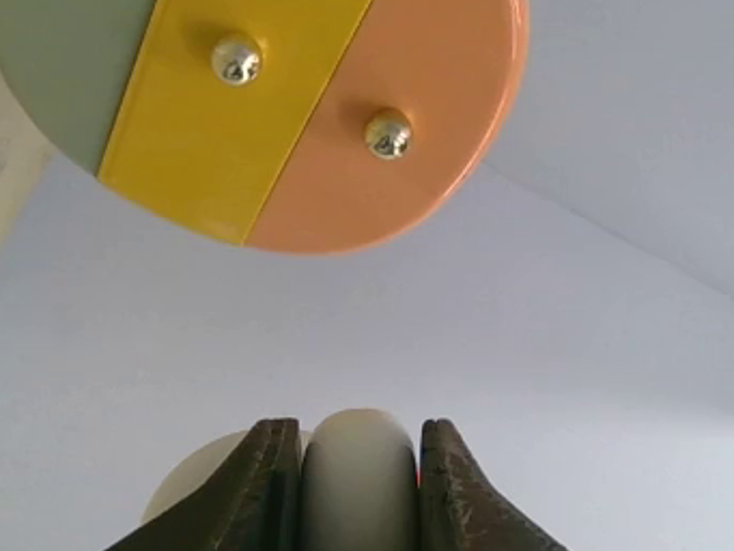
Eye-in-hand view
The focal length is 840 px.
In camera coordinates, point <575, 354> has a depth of 92.4 cm.
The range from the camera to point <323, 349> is 82.8 cm.
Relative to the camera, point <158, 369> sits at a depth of 77.6 cm.
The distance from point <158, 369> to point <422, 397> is 26.3 cm.
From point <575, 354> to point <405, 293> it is 21.2 cm.
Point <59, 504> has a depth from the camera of 72.7 cm.
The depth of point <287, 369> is 81.2 cm.
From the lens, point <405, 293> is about 86.9 cm away.
